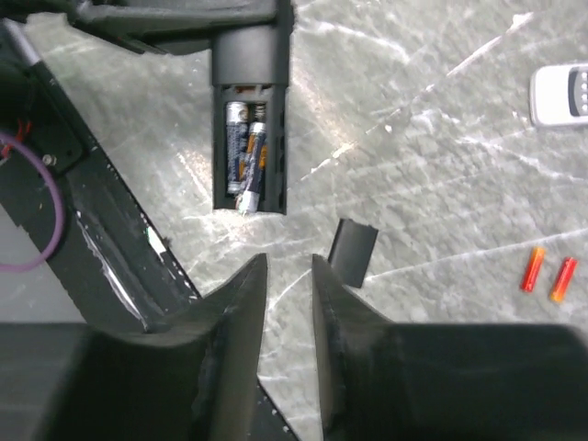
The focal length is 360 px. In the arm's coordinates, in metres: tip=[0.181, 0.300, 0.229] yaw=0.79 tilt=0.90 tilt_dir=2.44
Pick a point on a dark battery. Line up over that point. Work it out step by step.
Dark battery: pixel (237, 112)
Going straight down, the gripper lands at: (319, 240)
Offset right in the image ≈ -0.027 m
Offset up in the image ≈ 0.069 m
Image right, in the arm's axes = (cos(yaw), sin(yaw)) = (cos(0.79), sin(0.79)) = (0.704, 0.710)
Image up, in the arm's axes = (-sin(yaw), cos(yaw)) = (-0.710, 0.704)
Move = offset right × image right + offset up × image up = -0.027 × (0.704, 0.710) + 0.069 × (-0.710, 0.704) = (-0.068, 0.029) m
Goal = tip + move = (0.181, 0.300) + (-0.068, 0.029) = (0.113, 0.329) m
Length of the move = √((-0.068)² + 0.029²) = 0.074 m
Lined up before moving (within 0.02 m)? 0.074 ≥ 0.02, so no
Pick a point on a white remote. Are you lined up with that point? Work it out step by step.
White remote: pixel (558, 96)
Going straight down, the gripper lands at: (319, 240)
Offset right in the image ≈ 0.221 m
Offset up in the image ≈ 0.134 m
Image right, in the arm's axes = (cos(yaw), sin(yaw)) = (cos(0.79), sin(0.79)) = (0.704, 0.710)
Image up, in the arm's axes = (-sin(yaw), cos(yaw)) = (-0.710, 0.704)
Move = offset right × image right + offset up × image up = 0.221 × (0.704, 0.710) + 0.134 × (-0.710, 0.704) = (0.060, 0.251) m
Goal = tip + move = (0.181, 0.300) + (0.060, 0.251) = (0.241, 0.551) m
Length of the move = √(0.060² + 0.251²) = 0.258 m
Lined up (within 0.02 m)? 0.258 ≥ 0.02, so no
